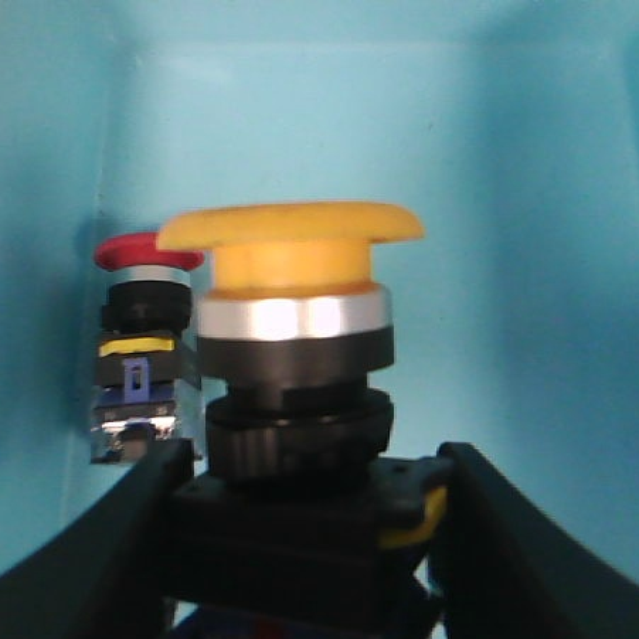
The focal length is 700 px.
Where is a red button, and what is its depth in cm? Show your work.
Position in the image: (123, 251)
Endpoints: (95, 251), (197, 251)
Span in pixels = 197 - 95 = 102 px
Actual span: about 3.5 cm
Depth = focal length * actual span / span in pixels = 700 * 3.5 / 102 = 24.0 cm
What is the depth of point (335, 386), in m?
0.10
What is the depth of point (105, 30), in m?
0.28
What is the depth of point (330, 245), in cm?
10.3
